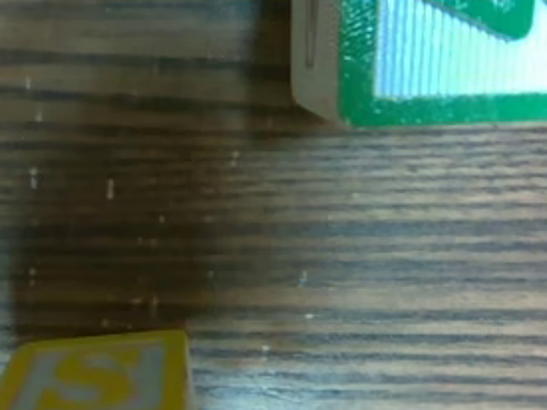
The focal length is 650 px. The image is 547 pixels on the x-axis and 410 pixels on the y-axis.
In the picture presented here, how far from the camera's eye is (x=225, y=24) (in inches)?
3.97

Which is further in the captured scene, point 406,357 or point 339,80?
point 406,357

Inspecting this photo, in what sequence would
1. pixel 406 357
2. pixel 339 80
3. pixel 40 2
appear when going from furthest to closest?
pixel 406 357, pixel 40 2, pixel 339 80

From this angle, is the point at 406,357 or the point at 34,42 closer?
the point at 34,42

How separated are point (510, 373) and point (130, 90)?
81mm

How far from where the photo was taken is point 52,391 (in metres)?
0.086

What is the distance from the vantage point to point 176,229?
0.350ft

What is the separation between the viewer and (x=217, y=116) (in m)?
0.104

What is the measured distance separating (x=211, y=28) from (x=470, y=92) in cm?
4.1

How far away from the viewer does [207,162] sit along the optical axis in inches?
4.14

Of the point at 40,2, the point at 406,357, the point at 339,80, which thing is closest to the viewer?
the point at 339,80

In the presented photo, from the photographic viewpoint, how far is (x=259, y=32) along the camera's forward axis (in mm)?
102

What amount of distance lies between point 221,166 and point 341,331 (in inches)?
1.39

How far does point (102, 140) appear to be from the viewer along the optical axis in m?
0.102

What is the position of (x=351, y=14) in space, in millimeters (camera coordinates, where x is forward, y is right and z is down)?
(73, 8, -20)

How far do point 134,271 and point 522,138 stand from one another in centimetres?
6.5

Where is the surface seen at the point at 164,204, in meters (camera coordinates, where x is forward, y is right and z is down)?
(0.106, -0.018, 0.000)

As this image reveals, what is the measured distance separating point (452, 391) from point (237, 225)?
48 mm

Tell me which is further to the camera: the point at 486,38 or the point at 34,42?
the point at 34,42

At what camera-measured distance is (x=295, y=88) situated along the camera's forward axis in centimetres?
10.1

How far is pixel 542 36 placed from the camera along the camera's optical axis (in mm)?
77

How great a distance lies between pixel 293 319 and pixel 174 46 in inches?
1.95

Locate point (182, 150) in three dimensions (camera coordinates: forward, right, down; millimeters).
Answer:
(104, -15, -9)
